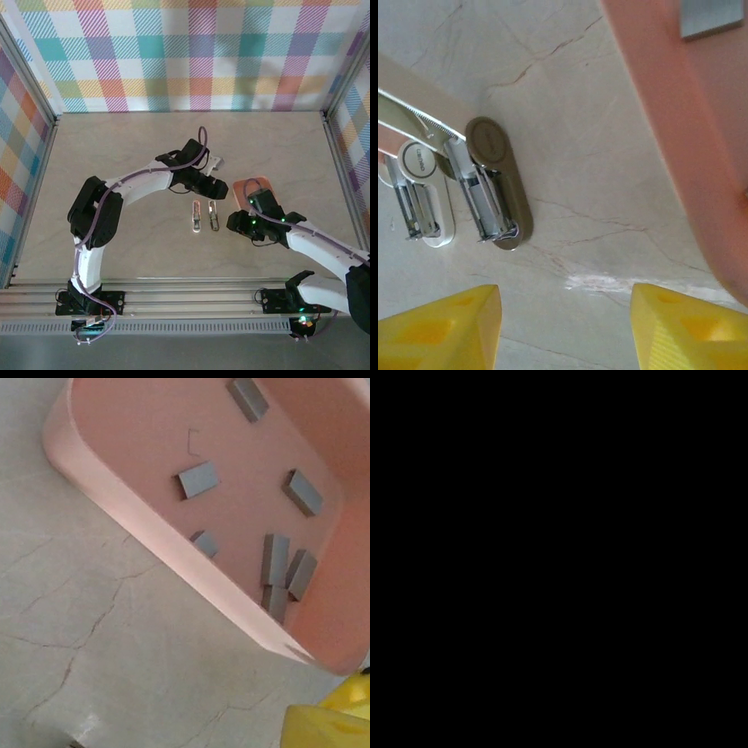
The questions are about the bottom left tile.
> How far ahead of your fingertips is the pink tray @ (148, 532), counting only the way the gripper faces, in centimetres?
9.5
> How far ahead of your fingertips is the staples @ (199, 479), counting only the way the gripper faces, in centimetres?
13.6
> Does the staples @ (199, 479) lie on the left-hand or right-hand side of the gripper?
right
